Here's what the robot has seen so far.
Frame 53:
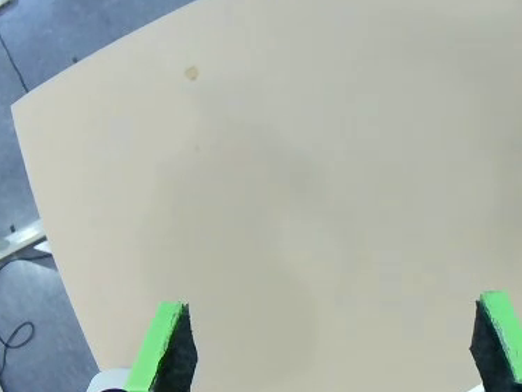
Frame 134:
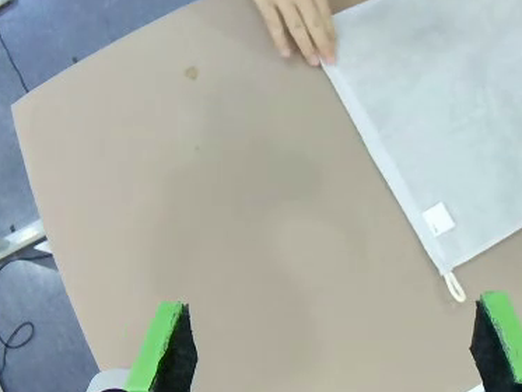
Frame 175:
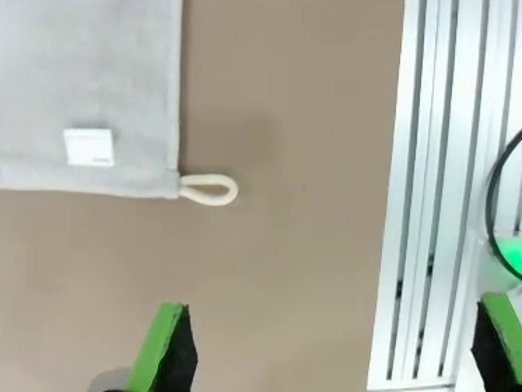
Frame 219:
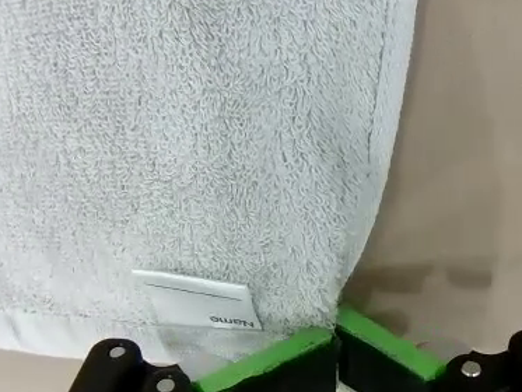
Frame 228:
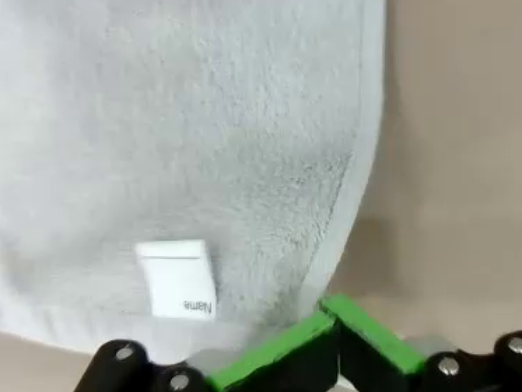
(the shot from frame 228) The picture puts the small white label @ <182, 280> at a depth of 8 inches.
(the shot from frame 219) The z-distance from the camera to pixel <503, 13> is 4 inches.
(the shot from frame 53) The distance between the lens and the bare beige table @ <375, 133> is 23 inches.
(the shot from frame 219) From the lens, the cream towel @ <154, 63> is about 5 inches away.
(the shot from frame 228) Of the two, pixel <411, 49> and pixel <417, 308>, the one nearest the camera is pixel <411, 49>.
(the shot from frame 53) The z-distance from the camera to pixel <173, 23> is 26 inches.
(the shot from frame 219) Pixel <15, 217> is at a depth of 6 inches.
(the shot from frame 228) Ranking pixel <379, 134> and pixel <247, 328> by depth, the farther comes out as pixel <247, 328>.
